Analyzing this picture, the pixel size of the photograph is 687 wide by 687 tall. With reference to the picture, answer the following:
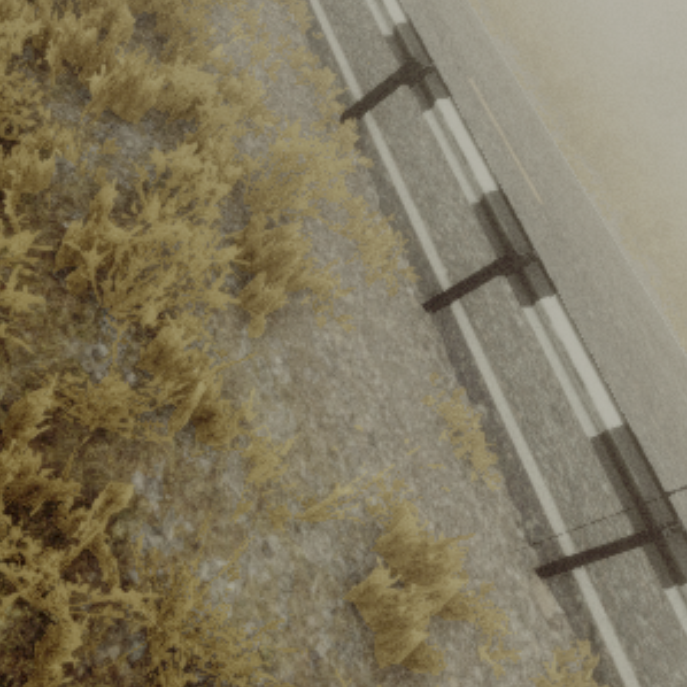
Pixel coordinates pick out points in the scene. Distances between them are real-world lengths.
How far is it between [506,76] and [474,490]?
9614 mm

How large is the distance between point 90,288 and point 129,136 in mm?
1192

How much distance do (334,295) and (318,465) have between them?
1.22 m

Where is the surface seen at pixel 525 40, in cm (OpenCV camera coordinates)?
(446, -746, 1732)

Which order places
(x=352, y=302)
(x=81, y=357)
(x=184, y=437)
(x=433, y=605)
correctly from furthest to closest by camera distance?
1. (x=352, y=302)
2. (x=433, y=605)
3. (x=184, y=437)
4. (x=81, y=357)

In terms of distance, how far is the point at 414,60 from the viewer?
6.25m

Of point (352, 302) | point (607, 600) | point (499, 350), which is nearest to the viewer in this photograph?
point (352, 302)

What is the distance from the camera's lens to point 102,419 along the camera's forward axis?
10.5 feet

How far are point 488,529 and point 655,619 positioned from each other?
177cm

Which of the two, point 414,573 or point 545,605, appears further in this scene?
point 545,605

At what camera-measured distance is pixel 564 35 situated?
2423 cm

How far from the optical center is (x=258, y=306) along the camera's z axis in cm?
436

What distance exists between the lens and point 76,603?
298 cm

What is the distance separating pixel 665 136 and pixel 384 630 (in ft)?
106

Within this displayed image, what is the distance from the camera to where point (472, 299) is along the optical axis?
662 centimetres

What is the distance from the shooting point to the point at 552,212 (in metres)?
9.92

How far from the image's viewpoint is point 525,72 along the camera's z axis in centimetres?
1594

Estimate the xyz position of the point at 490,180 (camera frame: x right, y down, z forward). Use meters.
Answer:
(1.23, -1.40, 6.16)

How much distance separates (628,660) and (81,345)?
4.34 m

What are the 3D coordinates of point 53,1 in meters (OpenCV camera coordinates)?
(-1.87, -2.20, 4.29)

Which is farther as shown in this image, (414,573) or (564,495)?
(564,495)

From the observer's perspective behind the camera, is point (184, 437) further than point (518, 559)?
No

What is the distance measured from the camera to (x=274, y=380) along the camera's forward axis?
4300 millimetres
